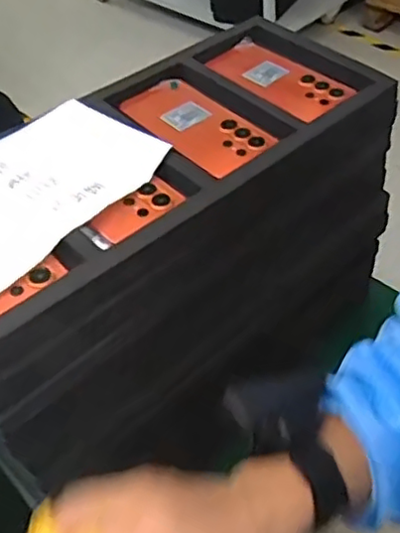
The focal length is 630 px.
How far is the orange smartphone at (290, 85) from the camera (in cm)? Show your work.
Edges: (206, 63), (356, 92)
Actual size parallel to the image plane ≈ 16.3 cm
Size in pixels = sqrt((356 - 206)^2 + (92 - 63)^2) = 153 px
Depth = focal length * actual size / size in pixels = 630 * 16.3 / 153 = 67.1 cm
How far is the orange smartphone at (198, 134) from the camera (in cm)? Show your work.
Edges: (119, 105), (277, 141)
Actual size parallel to the image plane ≈ 16.0 cm
Size in pixels = sqrt((277 - 119)^2 + (141 - 105)^2) = 162 px
Depth = focal length * actual size / size in pixels = 630 * 16.0 / 162 = 62.2 cm
